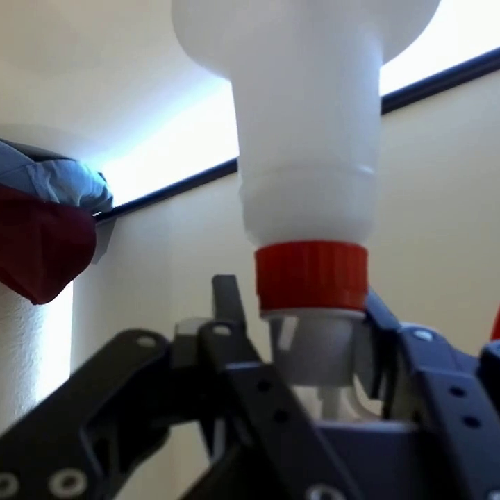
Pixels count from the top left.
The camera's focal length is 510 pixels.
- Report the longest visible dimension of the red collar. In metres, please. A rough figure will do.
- ~0.03 m.
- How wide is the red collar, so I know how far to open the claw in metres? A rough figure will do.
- ~0.02 m.
